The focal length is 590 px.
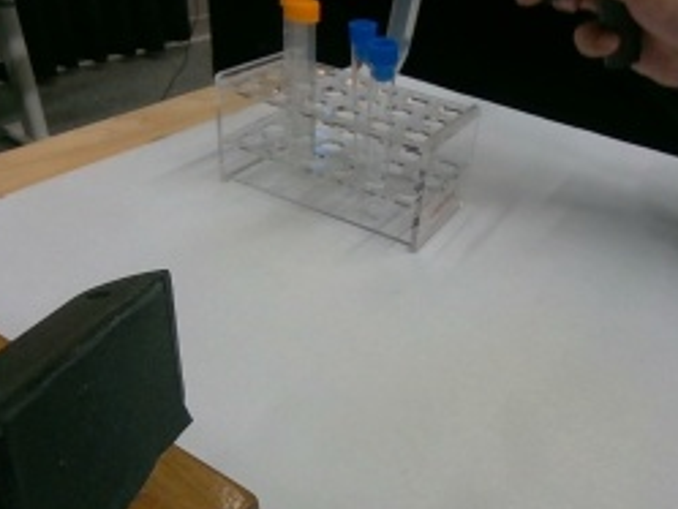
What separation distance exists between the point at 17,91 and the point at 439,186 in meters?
1.661

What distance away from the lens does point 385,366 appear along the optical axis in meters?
0.286

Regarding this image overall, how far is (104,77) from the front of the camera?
7.672 ft

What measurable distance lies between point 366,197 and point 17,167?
0.265 metres

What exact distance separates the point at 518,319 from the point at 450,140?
116mm

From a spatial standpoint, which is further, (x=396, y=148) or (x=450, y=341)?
(x=396, y=148)

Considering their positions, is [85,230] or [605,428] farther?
[85,230]

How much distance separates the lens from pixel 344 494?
8.98 inches

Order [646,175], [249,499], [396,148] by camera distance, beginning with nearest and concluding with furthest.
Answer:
[249,499] → [396,148] → [646,175]

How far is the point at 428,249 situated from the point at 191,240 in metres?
0.144

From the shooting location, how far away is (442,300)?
328 millimetres

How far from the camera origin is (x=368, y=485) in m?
0.231

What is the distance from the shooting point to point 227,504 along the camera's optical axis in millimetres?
131

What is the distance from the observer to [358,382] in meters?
0.276

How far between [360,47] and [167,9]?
2481 millimetres

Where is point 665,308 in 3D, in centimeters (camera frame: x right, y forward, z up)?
(19.3, 32.8, -3.2)

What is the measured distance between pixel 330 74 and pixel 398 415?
0.849ft

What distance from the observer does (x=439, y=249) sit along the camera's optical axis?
37.1cm

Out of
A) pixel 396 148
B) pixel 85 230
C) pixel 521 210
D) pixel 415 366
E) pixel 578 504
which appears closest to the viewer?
pixel 578 504

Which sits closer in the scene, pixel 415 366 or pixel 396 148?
pixel 415 366

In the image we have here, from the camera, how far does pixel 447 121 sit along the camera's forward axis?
1.212ft

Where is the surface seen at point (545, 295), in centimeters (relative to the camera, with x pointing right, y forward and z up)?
(12.2, 33.5, -2.4)

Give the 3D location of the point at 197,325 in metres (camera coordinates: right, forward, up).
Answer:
(-0.069, 0.305, -0.036)
